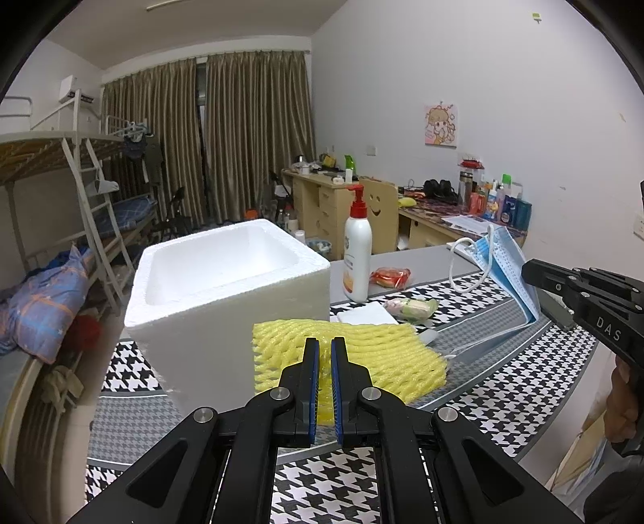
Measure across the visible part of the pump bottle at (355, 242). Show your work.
True size ≈ 4.9 cm
Endpoints: (343, 242), (372, 243)
Apparent size = √((372 - 343)² + (243 - 242)²) = 29 px
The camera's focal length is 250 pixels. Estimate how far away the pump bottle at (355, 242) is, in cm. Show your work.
Distance from the camera = focal length · true size / apparent size = 250 · 4.9 / 29 = 42.2 cm
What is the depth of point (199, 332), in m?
0.163
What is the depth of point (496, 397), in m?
0.238
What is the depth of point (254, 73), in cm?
257.6
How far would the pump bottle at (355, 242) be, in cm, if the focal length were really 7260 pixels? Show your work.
Distance from the camera = focal length · true size / apparent size = 7260 · 4.9 / 29 = 1226.7 cm
